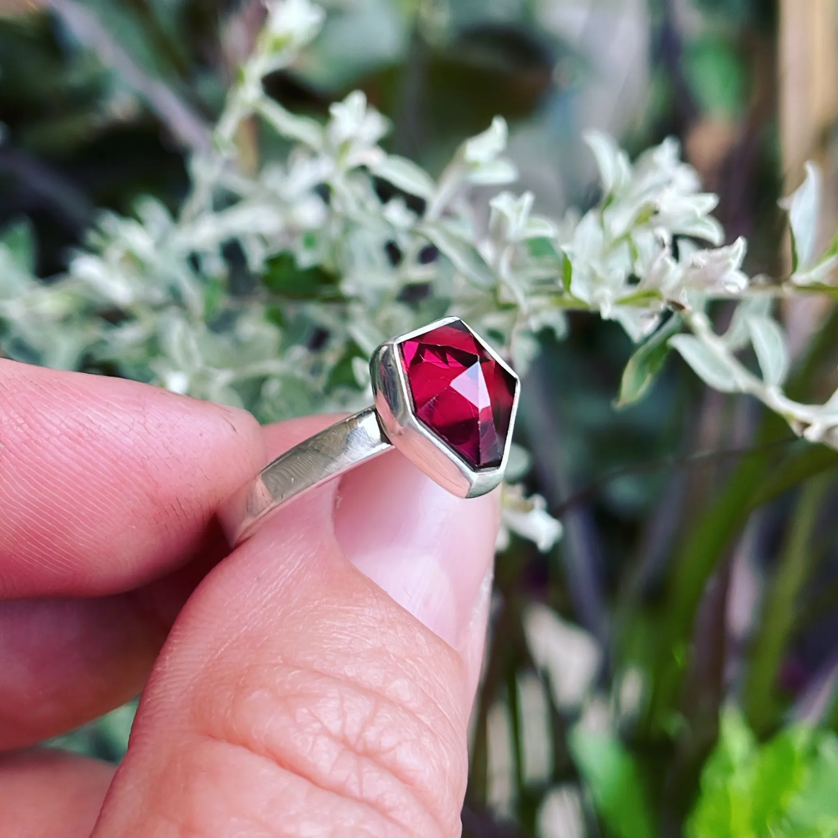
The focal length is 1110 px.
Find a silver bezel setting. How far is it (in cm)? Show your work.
Position in the image: (421, 434)
Endpoints: (383, 344), (478, 496)
Apparent size = sqrt((478 - 383)**2 + (496 - 344)**2) = 179 px
Physical size ~ 1.1 cm
Depth = focal length * physical size / apparent size = 1110 * 1.1 / 179 = 6.8 cm
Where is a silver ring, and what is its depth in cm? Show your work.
Position in the image: (407, 417)
Endpoints: (219, 515), (513, 372)
Apparent size = sqrt((513 - 219)**2 + (515 - 372)**2) = 327 px
Physical size ~ 2.0 cm
Depth = focal length * physical size / apparent size = 1110 * 2.0 / 327 = 6.8 cm
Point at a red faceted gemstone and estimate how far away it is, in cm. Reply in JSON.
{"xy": [460, 393], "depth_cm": 6.9}
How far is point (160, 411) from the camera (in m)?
0.079
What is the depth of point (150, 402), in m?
0.079
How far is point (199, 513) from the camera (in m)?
0.082
